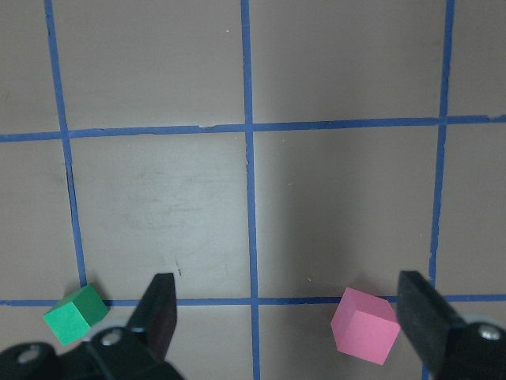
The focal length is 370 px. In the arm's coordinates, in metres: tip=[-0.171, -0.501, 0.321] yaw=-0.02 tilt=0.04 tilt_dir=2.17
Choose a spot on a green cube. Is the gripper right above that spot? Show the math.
Green cube: pixel (71, 318)
Spot straight below the gripper: (279, 175)
Error right in the picture ~ -0.265 m
Error up in the picture ~ -0.175 m
Picture right, in the arm's axes = (cos(yaw), sin(yaw)) = (cos(-0.02), sin(-0.02)) = (1.000, -0.020)
Picture up, in the arm's axes = (-sin(yaw), cos(yaw)) = (0.020, 1.000)
Move = error right * picture right + error up * picture up = -0.265 * (1.000, -0.020) + (-0.175) * (0.020, 1.000) = (-0.269, -0.170) m
New position = tip + move = (-0.171, -0.501) + (-0.269, -0.170) = (-0.440, -0.671) m
Distance to move = sqrt((-0.269)**2 + (-0.170)**2) = 0.318 m
Lined up (within 0.02 m)? 0.318 >= 0.02, so no
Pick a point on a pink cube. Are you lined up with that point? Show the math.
Pink cube: pixel (366, 328)
Spot straight below the gripper: (279, 175)
Error right in the picture ~ 0.104 m
Error up in the picture ~ -0.178 m
Picture right, in the arm's axes = (cos(yaw), sin(yaw)) = (cos(-0.02), sin(-0.02)) = (1.000, -0.020)
Picture up, in the arm's axes = (-sin(yaw), cos(yaw)) = (0.020, 1.000)
Move = error right * picture right + error up * picture up = 0.104 * (1.000, -0.020) + (-0.178) * (0.020, 1.000) = (0.100, -0.180) m
New position = tip + move = (-0.171, -0.501) + (0.100, -0.180) = (-0.071, -0.681) m
Distance to move = sqrt(0.100**2 + (-0.180)**2) = 0.206 m
Lined up (within 0.02 m)? 0.206 >= 0.02, so no
